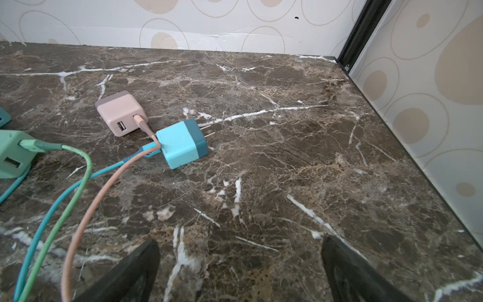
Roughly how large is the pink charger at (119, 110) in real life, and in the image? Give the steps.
Real size: about 5.0 cm
Opposite edges: (110, 95), (133, 130)
Size in the image = sqrt((133 - 110)^2 + (130 - 95)^2) = 42 px
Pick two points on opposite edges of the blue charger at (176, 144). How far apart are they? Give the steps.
Real size: about 7.2 cm
Opposite edges: (147, 157), (203, 134)
Size in the image = sqrt((203 - 147)^2 + (157 - 134)^2) = 61 px
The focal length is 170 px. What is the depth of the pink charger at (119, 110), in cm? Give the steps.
Distance = focal length * real size / size in the image = 170 * 5.0 / 42 = 20.2 cm
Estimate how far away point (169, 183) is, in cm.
18.0
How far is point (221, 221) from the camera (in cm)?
16.1
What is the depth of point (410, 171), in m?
0.212
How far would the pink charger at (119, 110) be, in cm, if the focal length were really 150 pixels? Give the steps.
Distance = focal length * real size / size in the image = 150 * 5.0 / 42 = 17.9 cm
